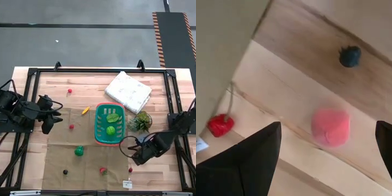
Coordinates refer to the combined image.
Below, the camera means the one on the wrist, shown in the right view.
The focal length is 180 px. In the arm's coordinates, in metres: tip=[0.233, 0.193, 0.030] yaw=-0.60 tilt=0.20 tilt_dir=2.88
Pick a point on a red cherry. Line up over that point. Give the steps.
Red cherry: pixel (220, 124)
Spot straight below the gripper: (335, 101)
Offset right in the picture: about -0.096 m
Offset up in the picture: about -0.022 m
Picture right, in the arm's axes = (cos(yaw), sin(yaw)) = (cos(-0.60), sin(-0.60)) = (0.825, -0.565)
Picture up, in the arm's axes = (-sin(yaw), cos(yaw)) = (0.565, 0.825)
Move = offset right * picture right + offset up * picture up = -0.096 * (0.825, -0.565) + (-0.022) * (0.565, 0.825) = (-0.092, 0.036) m
New position = tip + move = (0.233, 0.193) + (-0.092, 0.036) = (0.141, 0.229) m
Distance to move = sqrt((-0.092)^2 + 0.036^2) = 0.099 m
Lined up already (within 0.02 m)? 0.099 >= 0.02, so no
